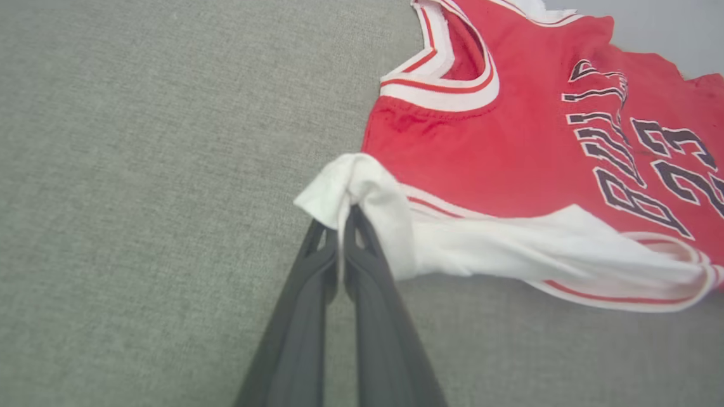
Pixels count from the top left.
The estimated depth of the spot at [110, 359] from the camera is 11.3 cm.
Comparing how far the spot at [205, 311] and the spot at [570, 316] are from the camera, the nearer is the spot at [205, 311].
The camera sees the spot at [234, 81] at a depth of 18.0 cm.
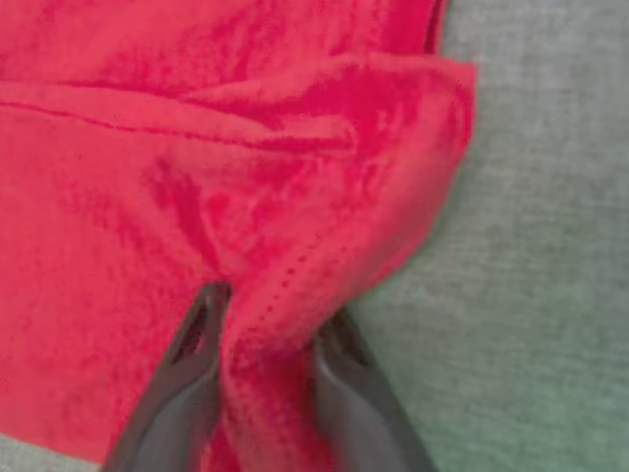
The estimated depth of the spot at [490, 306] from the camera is 8.7 cm.
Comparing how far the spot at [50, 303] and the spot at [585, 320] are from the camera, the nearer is the spot at [585, 320].
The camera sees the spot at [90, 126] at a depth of 9.8 cm.
